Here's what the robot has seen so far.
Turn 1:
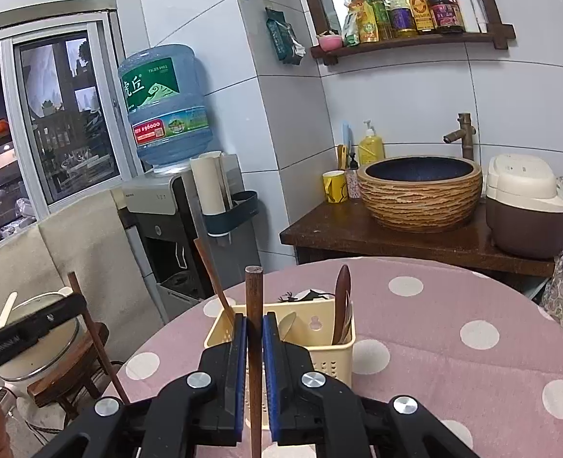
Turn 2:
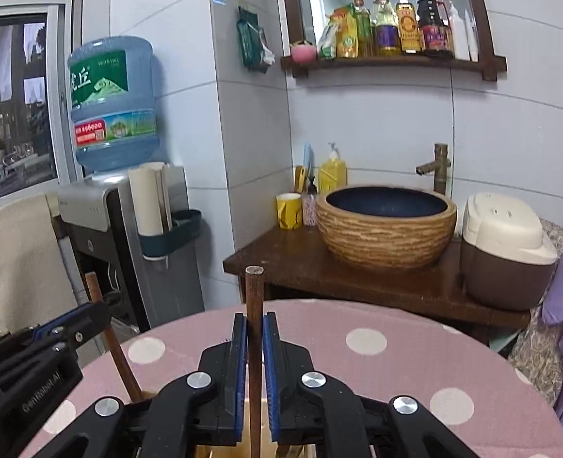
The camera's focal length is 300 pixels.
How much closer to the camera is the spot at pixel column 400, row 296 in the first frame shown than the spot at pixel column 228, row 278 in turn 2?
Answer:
394 mm
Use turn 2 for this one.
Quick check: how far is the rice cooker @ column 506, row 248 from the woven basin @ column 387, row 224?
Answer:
257 mm
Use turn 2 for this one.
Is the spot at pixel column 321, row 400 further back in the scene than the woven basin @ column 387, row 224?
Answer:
nope
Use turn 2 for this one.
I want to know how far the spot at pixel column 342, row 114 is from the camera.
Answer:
974 mm
